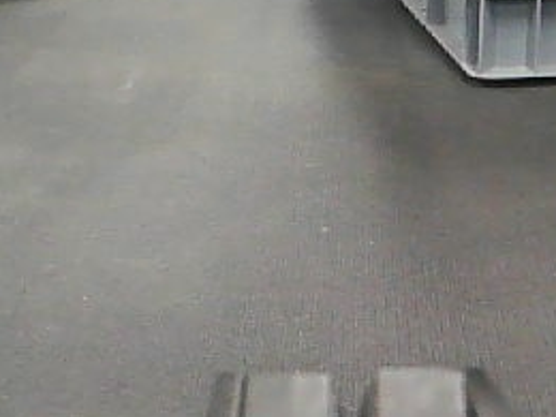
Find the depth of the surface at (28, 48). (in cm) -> 95.2
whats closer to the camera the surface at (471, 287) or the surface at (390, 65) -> surface at (471, 287)
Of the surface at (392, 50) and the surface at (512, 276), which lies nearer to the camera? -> surface at (512, 276)
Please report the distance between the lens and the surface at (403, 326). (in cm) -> 47.7
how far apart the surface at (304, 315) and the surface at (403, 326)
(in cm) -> 4.6
